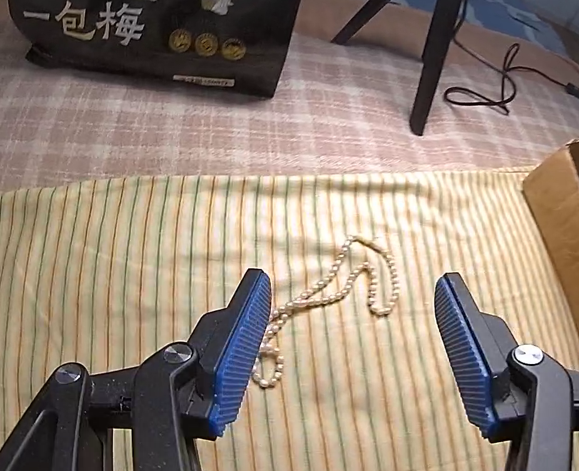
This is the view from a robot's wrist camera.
<question>which of point (x=174, y=222) and point (x=202, y=87) does the camera see from farther away</question>
<answer>point (x=202, y=87)</answer>
<question>Quick one: depth of point (x=534, y=223)?</question>
<answer>11.0 inches</answer>
<question>What's the camera depth reading for point (x=348, y=309)?</question>
<answer>8.6 inches</answer>
<question>How far away from the viewer does point (x=246, y=174) sit?</question>
<answer>9.8 inches</answer>
<question>What's the camera's distance to point (x=286, y=131)?</question>
<answer>10.7 inches</answer>
<question>Compute the depth of point (x=448, y=296) in camera coordinates.</question>
<answer>4.0 inches</answer>
<question>How far is point (x=348, y=309) to point (x=448, y=296)?</question>
<answer>4.8 inches</answer>
